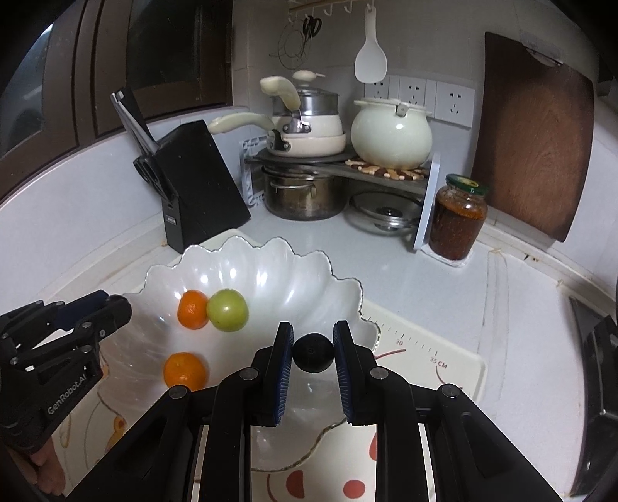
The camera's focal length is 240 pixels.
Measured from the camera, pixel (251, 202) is 55cm away.
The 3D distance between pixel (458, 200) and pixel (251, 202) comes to 45cm.
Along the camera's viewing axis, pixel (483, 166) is 36cm out.
